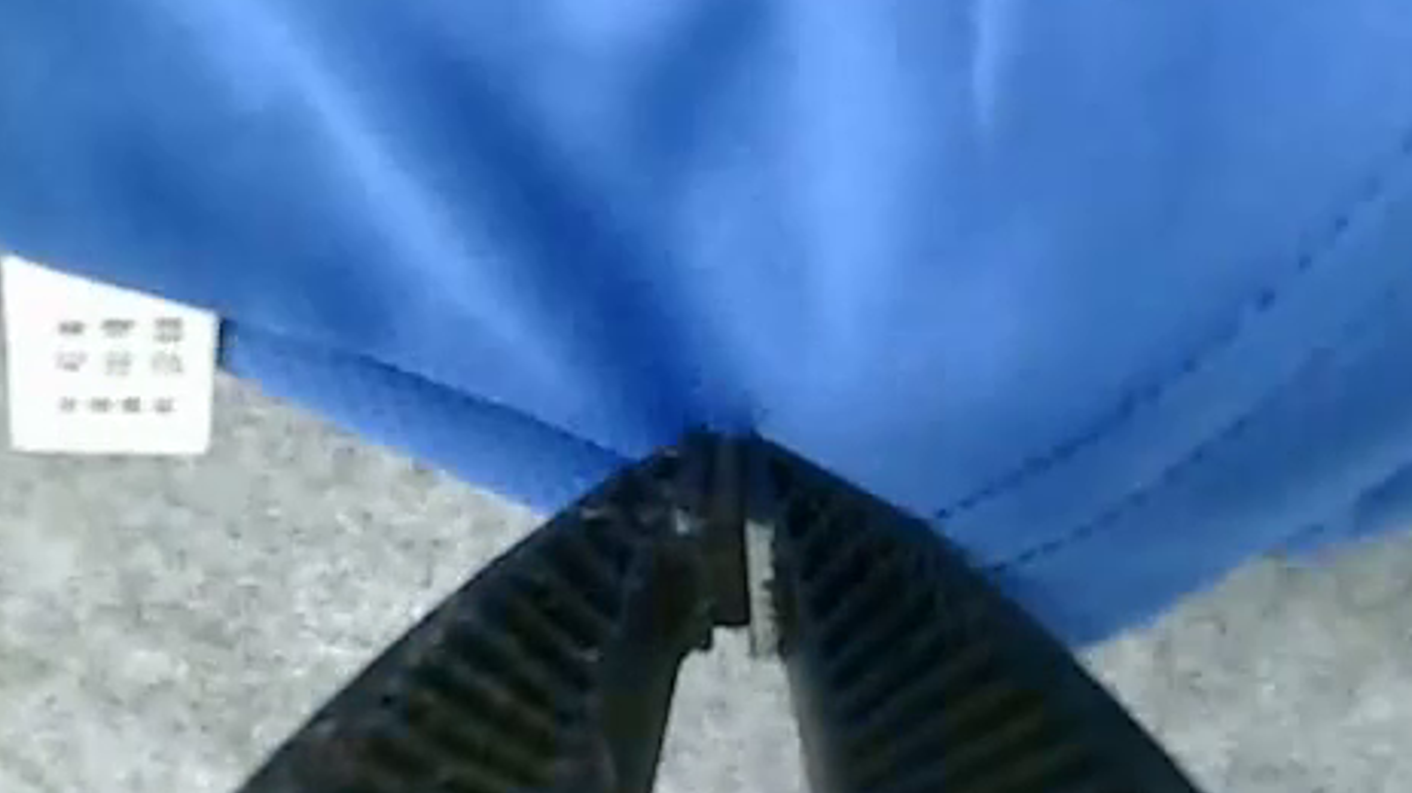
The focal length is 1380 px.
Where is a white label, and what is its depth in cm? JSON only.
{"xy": [114, 358], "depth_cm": 13.0}
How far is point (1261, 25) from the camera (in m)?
0.101
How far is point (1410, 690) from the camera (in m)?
0.134
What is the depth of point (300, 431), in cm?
13.3
